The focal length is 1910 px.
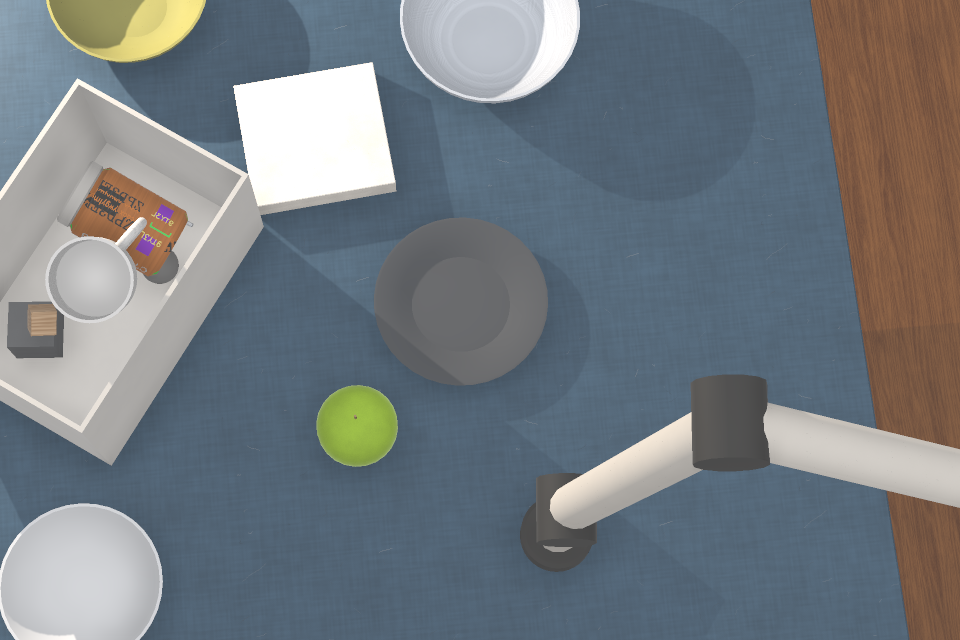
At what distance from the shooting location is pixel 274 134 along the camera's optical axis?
2038 mm

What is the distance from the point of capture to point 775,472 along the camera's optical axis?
198.7 cm

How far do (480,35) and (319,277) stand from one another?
32.6cm

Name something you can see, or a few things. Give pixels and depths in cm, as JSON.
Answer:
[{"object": "bowl", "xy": [80, 577], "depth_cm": 193.9}, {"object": "cube", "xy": [30, 343], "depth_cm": 195.3}]

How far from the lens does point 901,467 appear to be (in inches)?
55.72

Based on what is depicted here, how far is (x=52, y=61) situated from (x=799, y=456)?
1.051 meters

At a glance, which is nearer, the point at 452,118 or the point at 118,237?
the point at 118,237

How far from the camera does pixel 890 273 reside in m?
2.681

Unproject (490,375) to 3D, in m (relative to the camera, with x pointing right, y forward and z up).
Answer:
(0.011, 1.989, -0.058)

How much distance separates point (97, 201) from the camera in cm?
190.1

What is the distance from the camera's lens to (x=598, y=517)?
1707mm

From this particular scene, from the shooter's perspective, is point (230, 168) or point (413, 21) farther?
point (413, 21)

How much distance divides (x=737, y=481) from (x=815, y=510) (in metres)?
0.085

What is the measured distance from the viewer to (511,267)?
2027mm

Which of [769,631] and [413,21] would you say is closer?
[769,631]

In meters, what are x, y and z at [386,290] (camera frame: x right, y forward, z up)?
(-0.099, 2.012, 0.031)

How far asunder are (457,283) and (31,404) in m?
0.468

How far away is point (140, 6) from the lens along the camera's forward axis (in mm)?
2101
